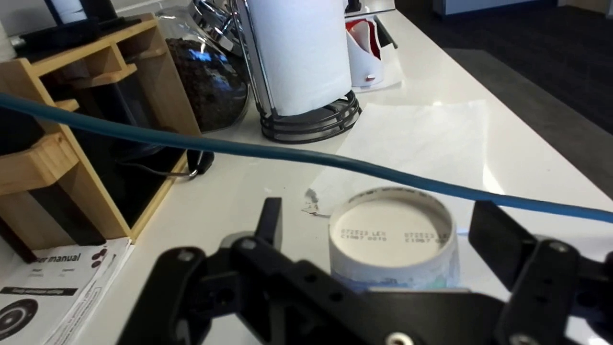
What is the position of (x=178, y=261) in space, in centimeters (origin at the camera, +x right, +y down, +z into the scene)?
(-3.9, 2.6, 10.3)

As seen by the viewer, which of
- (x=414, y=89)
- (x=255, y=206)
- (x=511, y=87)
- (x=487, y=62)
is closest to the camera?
(x=255, y=206)

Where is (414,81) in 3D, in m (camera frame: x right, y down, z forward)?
(0.200, -0.174, 0.663)

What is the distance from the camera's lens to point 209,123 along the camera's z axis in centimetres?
61.2

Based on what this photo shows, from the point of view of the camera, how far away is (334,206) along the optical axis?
14.63 inches

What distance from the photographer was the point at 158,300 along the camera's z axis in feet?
0.29

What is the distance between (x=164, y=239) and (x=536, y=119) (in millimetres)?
2526

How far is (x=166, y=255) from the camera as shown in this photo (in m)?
0.11

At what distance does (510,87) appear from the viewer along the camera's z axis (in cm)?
274.3

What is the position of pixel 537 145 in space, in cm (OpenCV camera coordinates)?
(26.7, -3.3, 41.2)

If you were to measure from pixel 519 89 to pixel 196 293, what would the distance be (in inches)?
123.29

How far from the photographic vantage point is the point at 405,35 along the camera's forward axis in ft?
3.21

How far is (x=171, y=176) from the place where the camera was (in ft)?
1.57

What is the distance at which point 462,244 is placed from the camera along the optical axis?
0.990 feet

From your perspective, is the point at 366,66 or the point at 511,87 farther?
the point at 511,87

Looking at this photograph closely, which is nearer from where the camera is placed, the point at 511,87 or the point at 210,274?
the point at 210,274

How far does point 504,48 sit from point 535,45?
271 mm

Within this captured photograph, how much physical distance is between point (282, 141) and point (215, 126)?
0.511 ft

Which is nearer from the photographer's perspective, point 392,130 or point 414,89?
point 392,130

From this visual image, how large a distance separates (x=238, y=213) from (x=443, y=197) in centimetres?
22.1

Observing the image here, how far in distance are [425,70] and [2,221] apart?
2.272ft

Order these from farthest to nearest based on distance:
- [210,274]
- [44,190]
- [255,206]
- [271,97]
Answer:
[271,97] → [255,206] → [44,190] → [210,274]

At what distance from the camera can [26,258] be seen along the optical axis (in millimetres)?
358
